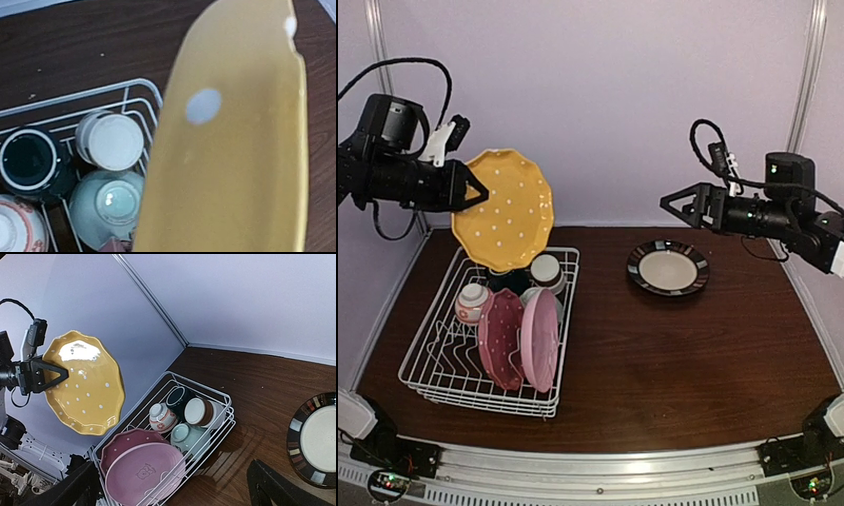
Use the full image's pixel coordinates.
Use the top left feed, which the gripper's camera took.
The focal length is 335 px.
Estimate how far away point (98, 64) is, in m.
0.55
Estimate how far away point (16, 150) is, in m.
0.34
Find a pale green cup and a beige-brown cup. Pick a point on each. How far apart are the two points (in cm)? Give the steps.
Pale green cup: at (107, 204), depth ≈ 36.3 cm
Beige-brown cup: at (110, 141), depth ≈ 36.8 cm
Difference in the image plane ≈ 7.4 cm
Depth difference = 36.8 - 36.3 = 0.5 cm
Total distance = sqrt(difference in the image plane^2 + depth difference^2) = sqrt(7.4^2 + 0.5^2) = 7.4 cm
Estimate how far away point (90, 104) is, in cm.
51.2
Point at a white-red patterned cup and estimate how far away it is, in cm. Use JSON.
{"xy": [2, 235], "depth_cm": 31.2}
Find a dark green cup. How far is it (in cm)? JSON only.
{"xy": [32, 160], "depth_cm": 34.0}
